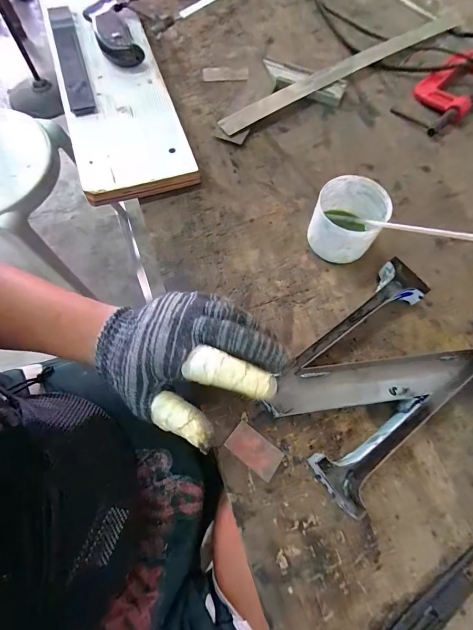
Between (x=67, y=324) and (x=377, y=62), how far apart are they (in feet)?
1.678

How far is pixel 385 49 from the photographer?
43.3 cm

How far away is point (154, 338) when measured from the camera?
236mm

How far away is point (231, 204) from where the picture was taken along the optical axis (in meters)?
0.349

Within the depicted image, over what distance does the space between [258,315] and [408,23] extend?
20.73 inches

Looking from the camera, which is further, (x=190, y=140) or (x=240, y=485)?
(x=190, y=140)

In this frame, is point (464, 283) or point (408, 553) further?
point (464, 283)

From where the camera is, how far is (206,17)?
462mm

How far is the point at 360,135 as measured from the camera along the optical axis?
0.393 meters

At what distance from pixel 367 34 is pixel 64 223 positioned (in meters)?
1.211

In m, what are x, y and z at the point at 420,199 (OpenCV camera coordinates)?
(0.211, -0.133, 0.362)

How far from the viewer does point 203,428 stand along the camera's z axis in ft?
0.735

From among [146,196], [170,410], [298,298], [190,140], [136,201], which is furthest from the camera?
[136,201]

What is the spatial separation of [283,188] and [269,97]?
5.33 inches

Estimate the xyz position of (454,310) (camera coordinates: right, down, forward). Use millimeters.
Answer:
(215, -4, 310)

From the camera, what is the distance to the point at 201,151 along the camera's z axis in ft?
1.251

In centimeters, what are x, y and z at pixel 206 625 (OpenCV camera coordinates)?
(-3.1, 31.5, 32.1)

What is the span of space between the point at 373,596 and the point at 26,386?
1.297 ft

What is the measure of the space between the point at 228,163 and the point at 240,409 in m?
0.278

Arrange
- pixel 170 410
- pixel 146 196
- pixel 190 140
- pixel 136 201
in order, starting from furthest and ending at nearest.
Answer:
1. pixel 136 201
2. pixel 190 140
3. pixel 146 196
4. pixel 170 410

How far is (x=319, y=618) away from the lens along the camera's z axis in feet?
0.725

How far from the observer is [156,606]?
0.324 metres

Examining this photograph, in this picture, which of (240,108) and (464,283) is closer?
(464,283)
